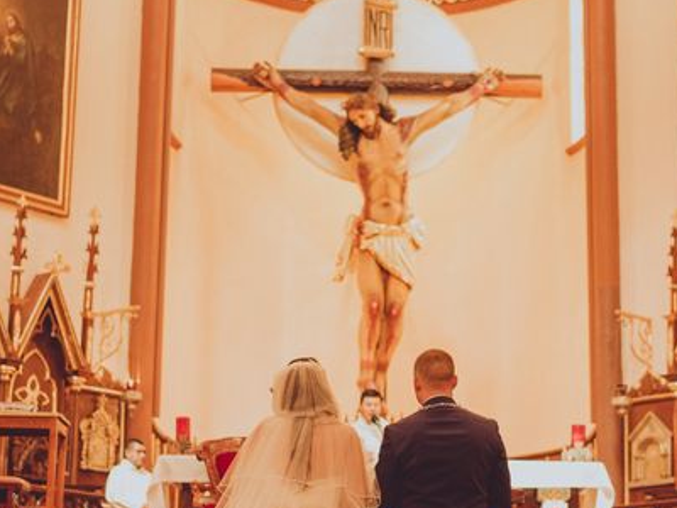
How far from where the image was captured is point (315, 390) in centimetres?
753

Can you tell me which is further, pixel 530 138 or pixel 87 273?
pixel 530 138

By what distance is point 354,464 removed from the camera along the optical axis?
7.46 meters

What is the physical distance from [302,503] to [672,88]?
9498 mm

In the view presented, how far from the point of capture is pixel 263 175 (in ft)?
59.5

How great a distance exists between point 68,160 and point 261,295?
3.09 m

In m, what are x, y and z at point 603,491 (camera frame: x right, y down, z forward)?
(2.02, 1.81, 12.94)

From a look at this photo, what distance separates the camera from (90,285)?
48.9 feet

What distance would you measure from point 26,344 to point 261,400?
378 centimetres

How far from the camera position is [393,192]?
1583cm

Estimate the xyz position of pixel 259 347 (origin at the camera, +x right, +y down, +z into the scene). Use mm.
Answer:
(-818, 976, 17711)

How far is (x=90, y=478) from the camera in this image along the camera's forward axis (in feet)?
47.8

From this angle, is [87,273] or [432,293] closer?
[87,273]

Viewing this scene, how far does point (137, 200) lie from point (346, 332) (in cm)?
308

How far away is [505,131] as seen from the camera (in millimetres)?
18046

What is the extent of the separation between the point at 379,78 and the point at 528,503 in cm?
478

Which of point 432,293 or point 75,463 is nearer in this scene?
point 75,463

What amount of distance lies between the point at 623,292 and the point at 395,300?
215cm

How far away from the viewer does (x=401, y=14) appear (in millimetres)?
17010

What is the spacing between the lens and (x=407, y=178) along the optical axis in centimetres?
1602

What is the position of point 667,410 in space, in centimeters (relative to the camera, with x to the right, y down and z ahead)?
(286, 136, 1472)
